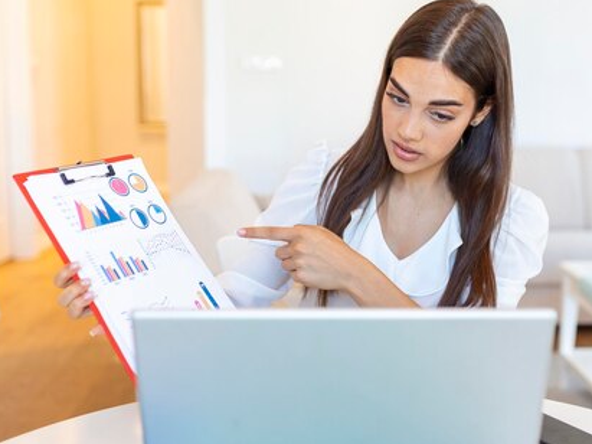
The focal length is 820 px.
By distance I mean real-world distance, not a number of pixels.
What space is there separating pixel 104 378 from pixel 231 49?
1807mm

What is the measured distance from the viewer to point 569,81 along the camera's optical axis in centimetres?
410

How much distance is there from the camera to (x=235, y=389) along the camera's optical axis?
0.62m

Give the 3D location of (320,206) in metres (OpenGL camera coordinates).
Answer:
(0.04, 0.03, -1.41)

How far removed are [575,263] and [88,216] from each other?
2.42m

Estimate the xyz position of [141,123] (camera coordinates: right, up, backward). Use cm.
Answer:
(-133, 85, -715)

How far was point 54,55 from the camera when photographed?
5.58m

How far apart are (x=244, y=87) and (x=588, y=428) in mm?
3305

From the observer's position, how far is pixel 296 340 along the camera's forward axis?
59 cm

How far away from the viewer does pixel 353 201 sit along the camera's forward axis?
54.4 inches

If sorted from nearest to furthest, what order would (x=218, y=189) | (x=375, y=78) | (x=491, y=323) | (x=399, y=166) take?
(x=491, y=323), (x=399, y=166), (x=218, y=189), (x=375, y=78)

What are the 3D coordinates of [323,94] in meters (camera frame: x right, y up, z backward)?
(0.14, 0.64, -4.09)

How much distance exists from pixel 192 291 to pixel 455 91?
50cm

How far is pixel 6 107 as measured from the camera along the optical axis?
4.82m

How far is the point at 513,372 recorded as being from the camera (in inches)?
24.0

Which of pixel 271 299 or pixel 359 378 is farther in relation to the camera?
pixel 271 299

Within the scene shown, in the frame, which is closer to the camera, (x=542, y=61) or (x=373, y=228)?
(x=373, y=228)

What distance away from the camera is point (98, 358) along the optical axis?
320cm

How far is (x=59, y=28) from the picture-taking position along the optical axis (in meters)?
5.74

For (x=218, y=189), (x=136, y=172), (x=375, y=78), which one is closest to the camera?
(x=136, y=172)

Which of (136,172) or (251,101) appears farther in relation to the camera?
(251,101)

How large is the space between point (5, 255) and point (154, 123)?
8.48 feet

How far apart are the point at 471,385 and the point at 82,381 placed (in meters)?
2.54
